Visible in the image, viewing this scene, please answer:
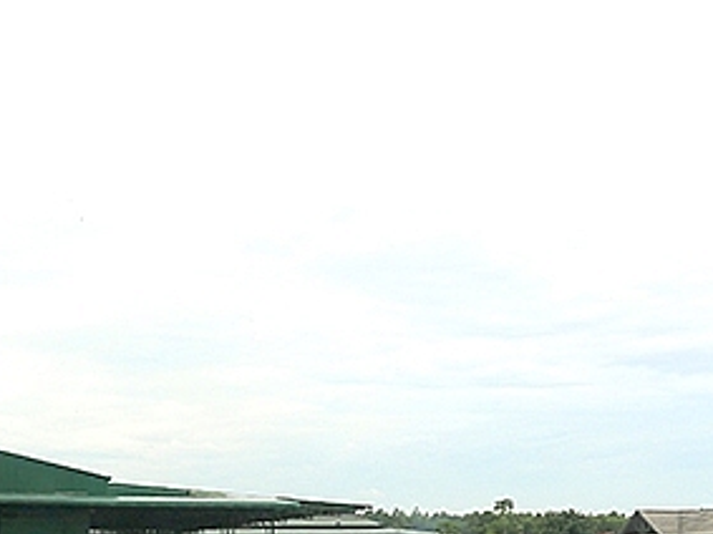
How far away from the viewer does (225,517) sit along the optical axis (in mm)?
40817

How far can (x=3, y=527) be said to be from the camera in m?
35.5

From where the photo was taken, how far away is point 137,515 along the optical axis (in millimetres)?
39305

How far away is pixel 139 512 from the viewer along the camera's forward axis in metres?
38.6
